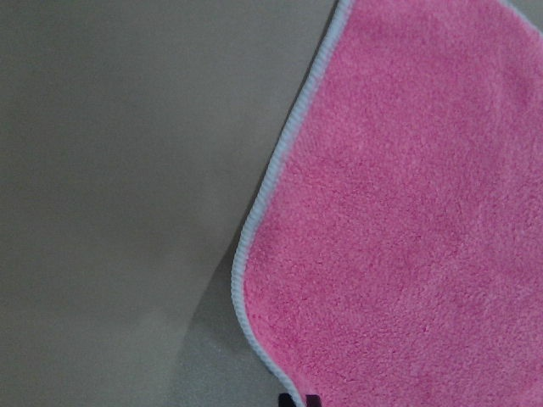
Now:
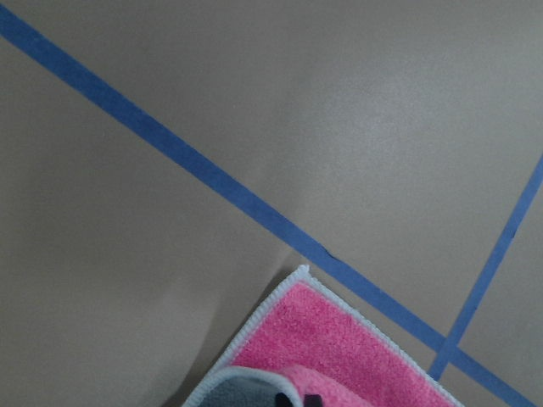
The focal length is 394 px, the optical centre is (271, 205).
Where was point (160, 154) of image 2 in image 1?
out of view
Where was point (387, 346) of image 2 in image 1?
[503, 3]
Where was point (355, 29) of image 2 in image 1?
out of view
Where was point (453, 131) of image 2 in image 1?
out of view
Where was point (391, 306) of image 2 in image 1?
out of view
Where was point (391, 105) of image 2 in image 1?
out of view
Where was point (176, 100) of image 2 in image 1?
out of view
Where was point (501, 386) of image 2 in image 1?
out of view
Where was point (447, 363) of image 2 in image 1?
out of view
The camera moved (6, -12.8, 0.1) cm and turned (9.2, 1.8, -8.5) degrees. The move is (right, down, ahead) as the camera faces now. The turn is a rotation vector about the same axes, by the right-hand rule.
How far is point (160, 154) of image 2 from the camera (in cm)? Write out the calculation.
In image 1: out of view, so can't triangulate
Estimated depth ≈ 17.5 cm
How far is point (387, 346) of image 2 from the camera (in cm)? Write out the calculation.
In image 1: (503, 3)
Lens distortion: small
With the camera's turn undone = (503, 3) rotated by (-9.2, -1.8, 8.5) degrees = (495, 112)
Parallax in y = 112 - 346 = -234 px
Pixels from centre = 112 - 205 = -93 px
Depth = (focal length * move down - pixels from centre * move ahead) / parallax = (394 * (-12.8) - (-93) * 0.1) / (-234) = (-5043.2 - (-9.3)) / (-234) = -5033.9 / (-234) = 21.5 cm
